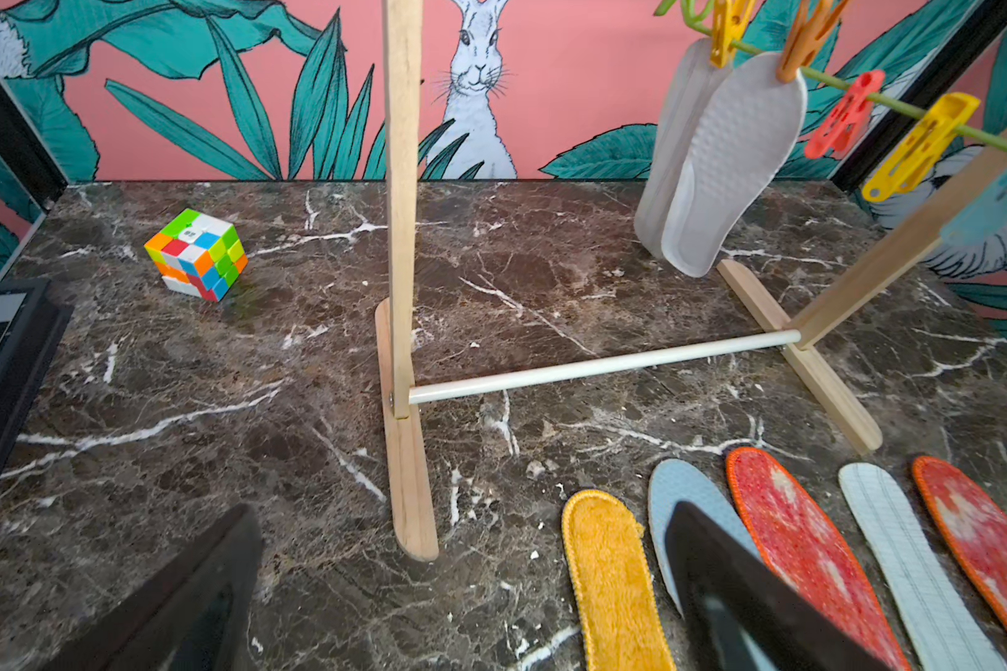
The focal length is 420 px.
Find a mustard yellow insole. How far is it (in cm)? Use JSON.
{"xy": [603, 533], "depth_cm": 31.1}
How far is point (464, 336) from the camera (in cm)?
42.2
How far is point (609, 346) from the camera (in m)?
0.433
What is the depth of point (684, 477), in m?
0.348
